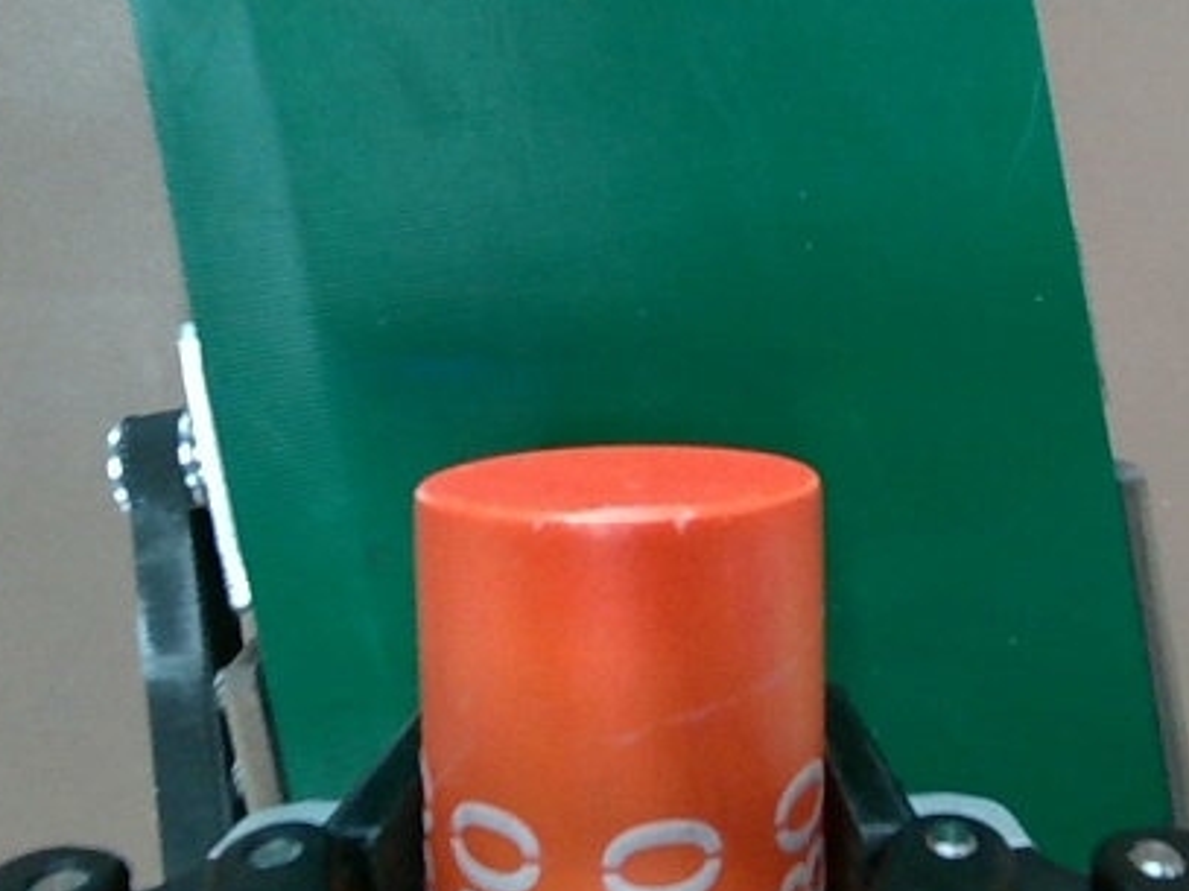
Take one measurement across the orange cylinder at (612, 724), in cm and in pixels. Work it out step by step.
Physical size ≈ 4.1 cm
Endpoints: (422, 724), (822, 724)
Apparent size = 822 - 422 = 400 px
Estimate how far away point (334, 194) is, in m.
0.181
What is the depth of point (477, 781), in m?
0.109
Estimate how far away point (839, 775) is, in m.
0.134
